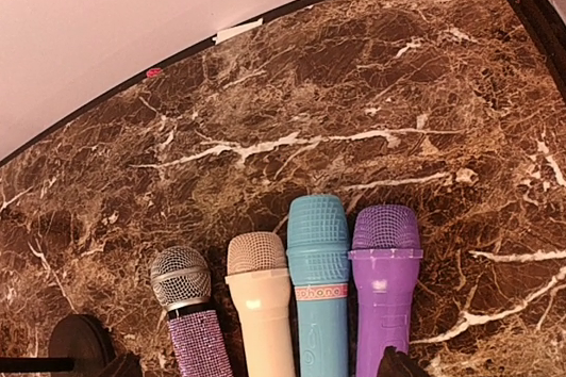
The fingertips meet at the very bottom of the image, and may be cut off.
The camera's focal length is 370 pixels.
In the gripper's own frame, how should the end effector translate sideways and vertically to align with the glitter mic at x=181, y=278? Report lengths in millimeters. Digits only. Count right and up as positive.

-61, -90

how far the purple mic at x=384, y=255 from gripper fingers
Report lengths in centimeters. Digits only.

13.6

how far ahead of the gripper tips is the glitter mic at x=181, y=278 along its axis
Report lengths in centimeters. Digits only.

15.1

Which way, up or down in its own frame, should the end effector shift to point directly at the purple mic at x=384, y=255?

down

